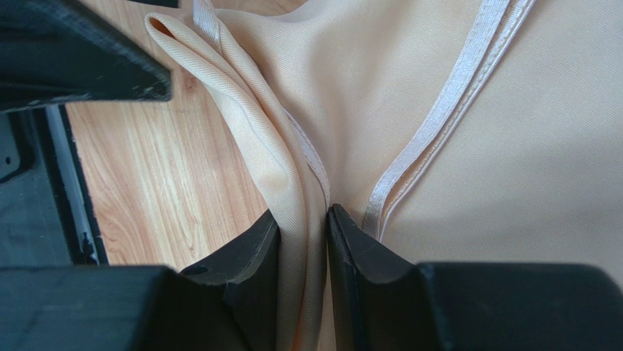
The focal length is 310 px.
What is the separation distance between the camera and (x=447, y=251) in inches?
5.21

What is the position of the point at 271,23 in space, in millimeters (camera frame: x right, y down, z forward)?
(-16, -66, 136)

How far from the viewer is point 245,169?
0.564ft

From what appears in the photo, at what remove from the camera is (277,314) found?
117 mm

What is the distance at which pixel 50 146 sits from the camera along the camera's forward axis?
0.245 m

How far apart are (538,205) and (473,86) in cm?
5.2

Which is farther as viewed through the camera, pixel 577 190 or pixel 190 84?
pixel 190 84

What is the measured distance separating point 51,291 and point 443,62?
138mm

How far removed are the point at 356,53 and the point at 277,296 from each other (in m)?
0.104

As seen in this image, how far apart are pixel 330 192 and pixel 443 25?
0.084 meters

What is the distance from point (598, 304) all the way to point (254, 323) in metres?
0.061

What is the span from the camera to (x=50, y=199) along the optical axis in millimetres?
242

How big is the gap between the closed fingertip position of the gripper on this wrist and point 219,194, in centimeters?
5.9

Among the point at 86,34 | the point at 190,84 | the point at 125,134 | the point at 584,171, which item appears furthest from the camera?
the point at 125,134

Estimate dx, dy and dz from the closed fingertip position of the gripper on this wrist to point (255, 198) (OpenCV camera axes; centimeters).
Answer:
(-2.8, -0.4, 2.2)

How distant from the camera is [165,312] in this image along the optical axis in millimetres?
36

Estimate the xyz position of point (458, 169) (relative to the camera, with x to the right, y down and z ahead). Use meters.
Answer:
(0.062, -0.002, 0.129)

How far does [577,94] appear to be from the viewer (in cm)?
11.3

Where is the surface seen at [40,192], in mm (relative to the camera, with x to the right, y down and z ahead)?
(-212, 14, 246)

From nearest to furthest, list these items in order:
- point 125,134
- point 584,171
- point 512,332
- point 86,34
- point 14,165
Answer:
point 512,332 → point 86,34 → point 584,171 → point 125,134 → point 14,165

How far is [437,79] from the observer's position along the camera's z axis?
0.128m

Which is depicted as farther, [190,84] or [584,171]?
[190,84]

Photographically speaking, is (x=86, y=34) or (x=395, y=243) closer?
(x=86, y=34)

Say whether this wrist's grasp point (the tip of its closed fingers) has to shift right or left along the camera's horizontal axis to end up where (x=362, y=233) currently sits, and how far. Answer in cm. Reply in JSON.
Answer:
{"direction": "right", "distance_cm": 1.9}

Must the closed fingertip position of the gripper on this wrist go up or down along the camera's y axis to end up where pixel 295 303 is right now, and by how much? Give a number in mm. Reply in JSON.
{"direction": "down", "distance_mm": 33}

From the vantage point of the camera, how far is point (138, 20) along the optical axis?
0.193 m

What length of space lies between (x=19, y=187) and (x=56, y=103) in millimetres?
219
